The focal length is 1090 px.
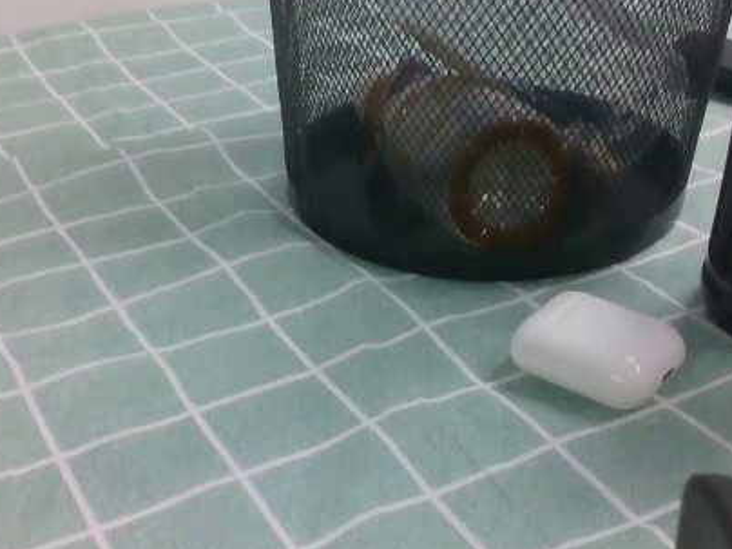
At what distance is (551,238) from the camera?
43.8cm

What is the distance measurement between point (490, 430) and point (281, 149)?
0.24 metres

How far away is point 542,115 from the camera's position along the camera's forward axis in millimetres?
415

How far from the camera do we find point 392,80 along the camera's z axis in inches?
16.49

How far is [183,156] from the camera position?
0.55 metres

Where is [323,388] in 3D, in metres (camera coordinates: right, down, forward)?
(-0.015, 0.040, 0.384)

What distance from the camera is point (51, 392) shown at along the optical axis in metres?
0.39

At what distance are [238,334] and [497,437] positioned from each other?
11.2 cm

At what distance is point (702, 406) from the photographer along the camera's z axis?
371 millimetres

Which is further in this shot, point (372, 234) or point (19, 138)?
point (19, 138)

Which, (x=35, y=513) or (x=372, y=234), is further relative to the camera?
(x=372, y=234)

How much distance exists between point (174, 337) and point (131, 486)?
82 millimetres

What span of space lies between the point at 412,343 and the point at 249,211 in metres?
0.13

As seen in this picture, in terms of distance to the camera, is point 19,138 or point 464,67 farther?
point 19,138

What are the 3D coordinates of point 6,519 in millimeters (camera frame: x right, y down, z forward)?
(-110, 75, 332)

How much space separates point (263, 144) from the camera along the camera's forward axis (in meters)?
0.56

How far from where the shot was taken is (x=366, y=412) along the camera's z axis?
14.62 inches

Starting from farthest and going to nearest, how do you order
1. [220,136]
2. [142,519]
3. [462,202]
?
1. [220,136]
2. [462,202]
3. [142,519]

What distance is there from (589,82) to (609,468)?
0.15m

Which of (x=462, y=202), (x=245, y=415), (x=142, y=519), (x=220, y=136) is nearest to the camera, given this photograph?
(x=142, y=519)

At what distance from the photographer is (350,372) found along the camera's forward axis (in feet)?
1.29

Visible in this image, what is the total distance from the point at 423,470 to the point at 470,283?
4.54 inches

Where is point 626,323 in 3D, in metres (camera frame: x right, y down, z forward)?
(0.090, 0.017, 0.383)
